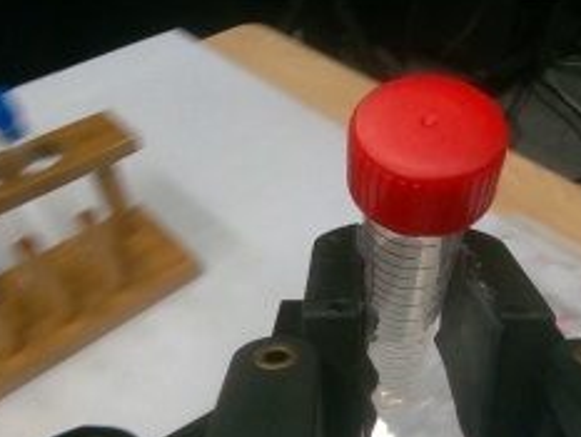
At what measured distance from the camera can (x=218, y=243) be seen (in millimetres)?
356

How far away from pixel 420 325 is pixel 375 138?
0.132 feet

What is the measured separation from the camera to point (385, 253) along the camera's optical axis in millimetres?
74

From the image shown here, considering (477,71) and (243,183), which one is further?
(477,71)

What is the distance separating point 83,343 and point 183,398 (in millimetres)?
65

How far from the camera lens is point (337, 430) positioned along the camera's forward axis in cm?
7.6

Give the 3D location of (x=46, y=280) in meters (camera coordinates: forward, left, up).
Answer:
(0.272, 0.116, -0.030)

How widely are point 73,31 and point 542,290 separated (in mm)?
995

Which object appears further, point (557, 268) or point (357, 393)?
point (557, 268)

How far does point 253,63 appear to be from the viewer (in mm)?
564

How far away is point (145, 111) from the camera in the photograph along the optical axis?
1.553 feet

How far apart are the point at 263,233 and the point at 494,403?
0.961 ft

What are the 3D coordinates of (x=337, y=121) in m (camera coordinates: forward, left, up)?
(0.485, -0.043, 0.086)

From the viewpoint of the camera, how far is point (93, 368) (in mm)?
294

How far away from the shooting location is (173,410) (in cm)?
27.2

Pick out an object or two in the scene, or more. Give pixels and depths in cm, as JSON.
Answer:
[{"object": "red-capped tube", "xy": [422, 228], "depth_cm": 6.4}]

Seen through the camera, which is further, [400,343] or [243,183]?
[243,183]

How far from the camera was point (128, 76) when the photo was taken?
1.691 ft
